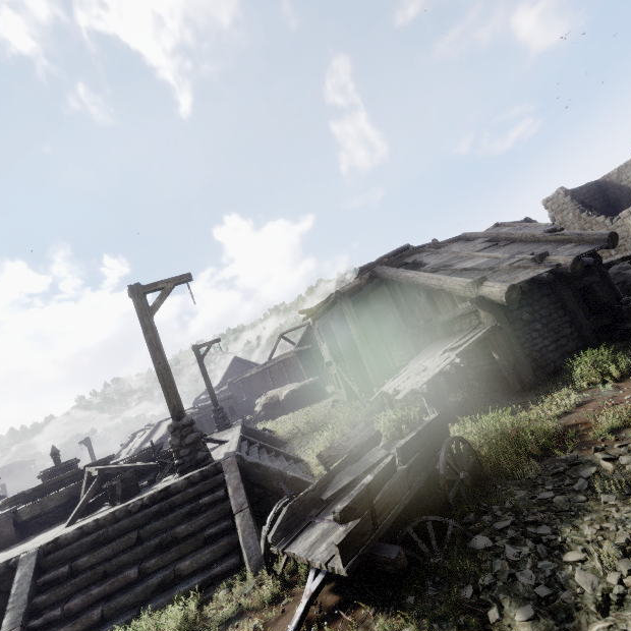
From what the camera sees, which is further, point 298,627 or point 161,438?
point 161,438

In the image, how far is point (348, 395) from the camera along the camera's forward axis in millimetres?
17386

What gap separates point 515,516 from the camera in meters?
4.04

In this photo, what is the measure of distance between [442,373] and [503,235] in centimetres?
815

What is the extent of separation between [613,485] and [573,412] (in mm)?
2909

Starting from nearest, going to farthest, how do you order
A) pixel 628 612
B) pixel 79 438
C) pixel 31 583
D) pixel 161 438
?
pixel 628 612
pixel 31 583
pixel 161 438
pixel 79 438

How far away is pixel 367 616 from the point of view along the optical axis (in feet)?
11.4

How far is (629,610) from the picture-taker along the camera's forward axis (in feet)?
8.19

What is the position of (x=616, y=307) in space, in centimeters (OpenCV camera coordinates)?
(959, -22, 1029)

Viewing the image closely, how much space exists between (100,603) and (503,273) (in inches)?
473

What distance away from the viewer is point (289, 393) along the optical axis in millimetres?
26924

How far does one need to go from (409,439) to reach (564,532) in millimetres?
1889

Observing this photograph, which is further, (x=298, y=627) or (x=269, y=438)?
(x=269, y=438)

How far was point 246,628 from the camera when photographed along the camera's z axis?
12.7ft

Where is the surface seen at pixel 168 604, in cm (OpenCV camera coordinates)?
(-232, 456, 512)

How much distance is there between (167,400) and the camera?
7769 mm

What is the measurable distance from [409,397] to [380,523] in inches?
345

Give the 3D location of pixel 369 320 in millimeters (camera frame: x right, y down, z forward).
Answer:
(2862, 271, 17033)

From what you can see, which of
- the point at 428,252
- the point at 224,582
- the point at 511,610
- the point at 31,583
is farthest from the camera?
the point at 428,252

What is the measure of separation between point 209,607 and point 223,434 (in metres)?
10.2

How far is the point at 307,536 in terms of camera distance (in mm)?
4403

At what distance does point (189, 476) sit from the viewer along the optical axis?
672 cm

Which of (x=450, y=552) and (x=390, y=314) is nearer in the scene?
(x=450, y=552)
